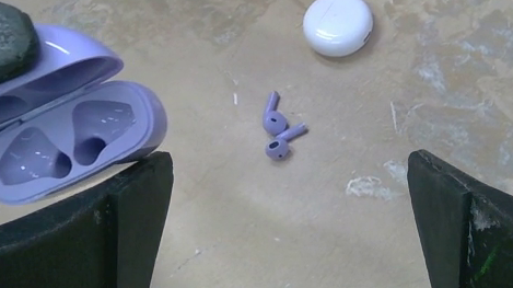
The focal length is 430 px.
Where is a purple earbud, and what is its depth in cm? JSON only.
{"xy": [277, 149], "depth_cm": 27.9}
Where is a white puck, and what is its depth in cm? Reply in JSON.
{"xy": [337, 23], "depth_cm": 29.8}
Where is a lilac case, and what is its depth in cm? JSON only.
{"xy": [65, 124], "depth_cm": 10.5}
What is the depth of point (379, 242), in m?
0.254
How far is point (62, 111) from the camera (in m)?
0.107
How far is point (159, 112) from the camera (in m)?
0.112
